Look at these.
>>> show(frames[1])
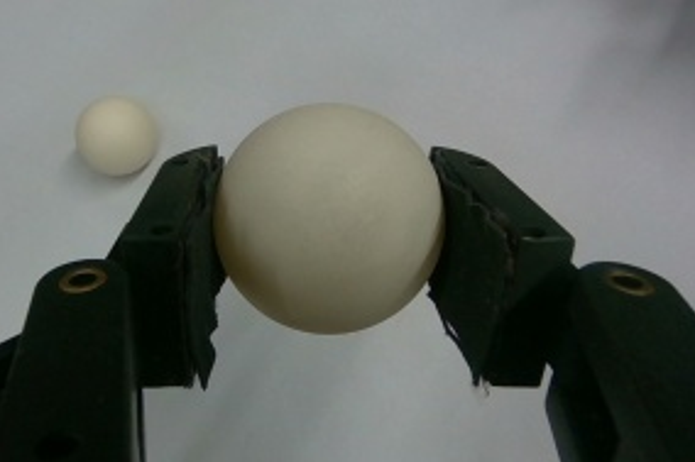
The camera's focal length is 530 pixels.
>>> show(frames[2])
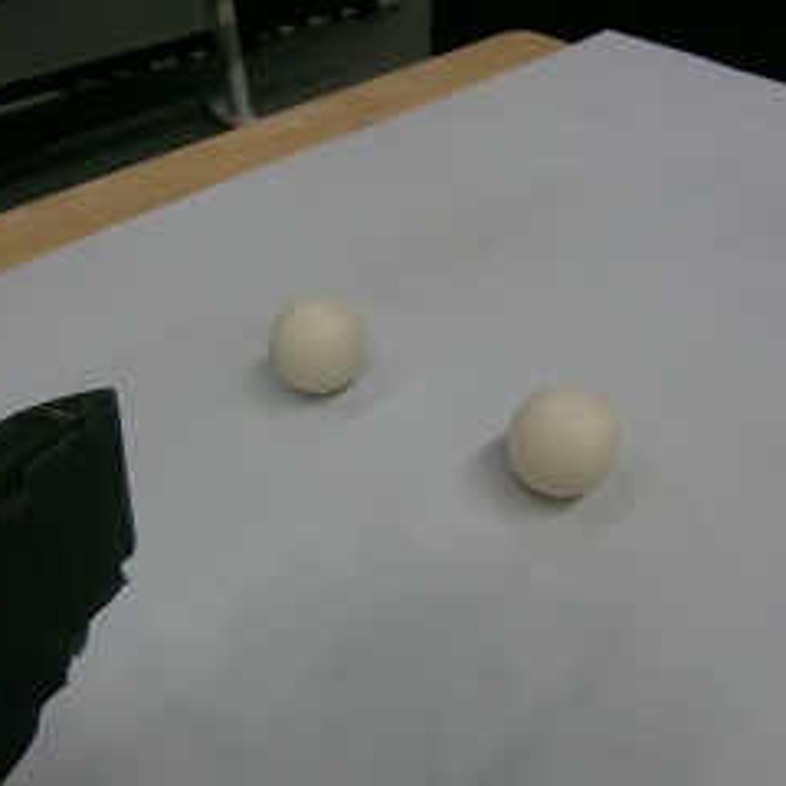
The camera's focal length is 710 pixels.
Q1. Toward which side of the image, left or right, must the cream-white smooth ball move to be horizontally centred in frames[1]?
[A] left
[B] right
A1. B

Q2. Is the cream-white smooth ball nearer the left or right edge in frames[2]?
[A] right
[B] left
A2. A

